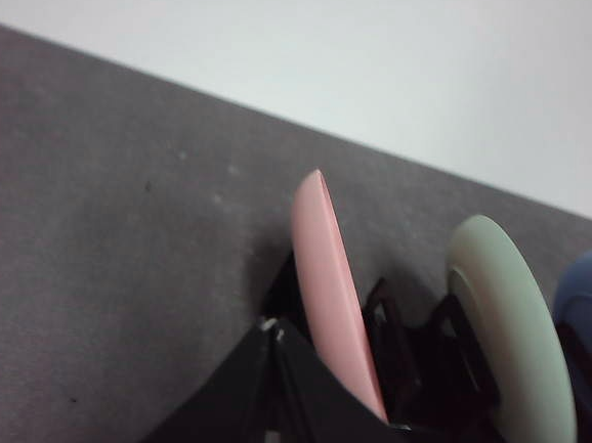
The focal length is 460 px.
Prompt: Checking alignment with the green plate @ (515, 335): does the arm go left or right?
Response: Should be right.

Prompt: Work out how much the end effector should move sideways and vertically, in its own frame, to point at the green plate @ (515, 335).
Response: It's 15.6 centimetres right and 10.3 centimetres down in the gripper's frame.

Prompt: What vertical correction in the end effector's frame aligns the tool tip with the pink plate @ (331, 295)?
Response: For the arm to point straight at the pink plate @ (331, 295), its up/down shift in gripper coordinates is 5.5 centimetres down.

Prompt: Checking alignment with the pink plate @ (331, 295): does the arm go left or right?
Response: Should be right.

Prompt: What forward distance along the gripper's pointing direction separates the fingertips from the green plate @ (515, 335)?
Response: It's 15.2 centimetres.

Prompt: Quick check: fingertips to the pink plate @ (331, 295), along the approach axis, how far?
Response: About 11.9 centimetres.

